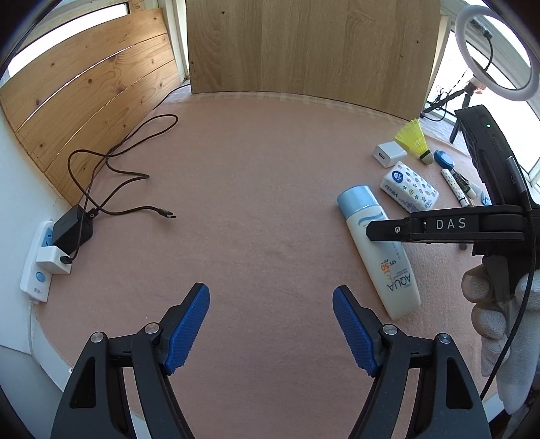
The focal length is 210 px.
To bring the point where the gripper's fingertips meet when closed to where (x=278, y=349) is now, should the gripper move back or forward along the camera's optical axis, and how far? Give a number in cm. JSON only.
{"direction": "forward", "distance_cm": 2.9}

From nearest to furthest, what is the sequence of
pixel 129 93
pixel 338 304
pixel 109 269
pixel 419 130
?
pixel 338 304 < pixel 109 269 < pixel 419 130 < pixel 129 93

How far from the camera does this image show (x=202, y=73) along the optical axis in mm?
362

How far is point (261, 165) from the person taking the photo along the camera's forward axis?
0.871ft

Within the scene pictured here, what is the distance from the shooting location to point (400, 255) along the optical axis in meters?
0.173

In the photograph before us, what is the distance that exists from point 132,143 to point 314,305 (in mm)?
407

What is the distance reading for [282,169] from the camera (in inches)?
10.31

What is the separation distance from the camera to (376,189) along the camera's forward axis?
0.249 m

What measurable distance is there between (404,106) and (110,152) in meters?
0.629

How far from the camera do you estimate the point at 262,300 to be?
181 mm

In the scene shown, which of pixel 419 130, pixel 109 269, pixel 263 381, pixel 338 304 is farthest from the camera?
pixel 419 130

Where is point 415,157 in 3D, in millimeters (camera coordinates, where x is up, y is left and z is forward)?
(129, -260, 291)

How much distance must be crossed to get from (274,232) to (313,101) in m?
0.322

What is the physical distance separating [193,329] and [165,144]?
1.037 ft

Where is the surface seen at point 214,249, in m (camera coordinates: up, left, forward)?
(-0.020, 0.058, 0.206)

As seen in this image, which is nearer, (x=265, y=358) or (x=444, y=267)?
(x=265, y=358)

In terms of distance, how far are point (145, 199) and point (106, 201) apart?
0.217 ft

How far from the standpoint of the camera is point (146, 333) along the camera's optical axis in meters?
0.066

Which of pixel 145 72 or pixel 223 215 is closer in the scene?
pixel 223 215

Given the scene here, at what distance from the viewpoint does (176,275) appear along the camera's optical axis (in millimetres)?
191

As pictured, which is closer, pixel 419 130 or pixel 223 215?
pixel 223 215

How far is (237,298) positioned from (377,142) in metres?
0.326

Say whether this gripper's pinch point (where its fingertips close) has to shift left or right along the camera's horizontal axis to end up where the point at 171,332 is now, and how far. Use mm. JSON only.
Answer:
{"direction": "left", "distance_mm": 40}

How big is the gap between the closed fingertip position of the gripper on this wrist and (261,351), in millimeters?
76

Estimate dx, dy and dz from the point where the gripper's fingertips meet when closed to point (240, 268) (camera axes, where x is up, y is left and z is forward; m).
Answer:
(-0.002, 0.030, 0.066)

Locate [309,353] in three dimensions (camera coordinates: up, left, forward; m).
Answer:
(-0.108, -0.033, 0.156)

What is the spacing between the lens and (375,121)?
344 mm
